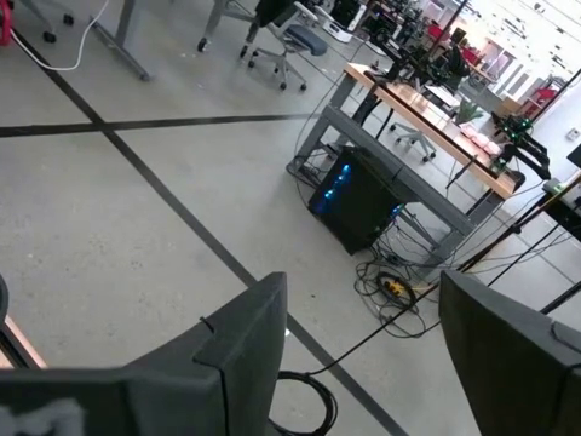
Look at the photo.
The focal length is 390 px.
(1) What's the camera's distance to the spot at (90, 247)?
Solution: Around 1.58 m.
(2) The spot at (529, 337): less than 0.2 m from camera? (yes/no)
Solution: Yes.
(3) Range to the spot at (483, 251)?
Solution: I'd estimate 2.33 m.
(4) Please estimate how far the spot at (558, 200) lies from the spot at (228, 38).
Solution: Straight line: 3.48 m.
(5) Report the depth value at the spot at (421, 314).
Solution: Somewhere near 2.30 m.
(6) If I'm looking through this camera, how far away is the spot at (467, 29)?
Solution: Looks like 2.70 m.
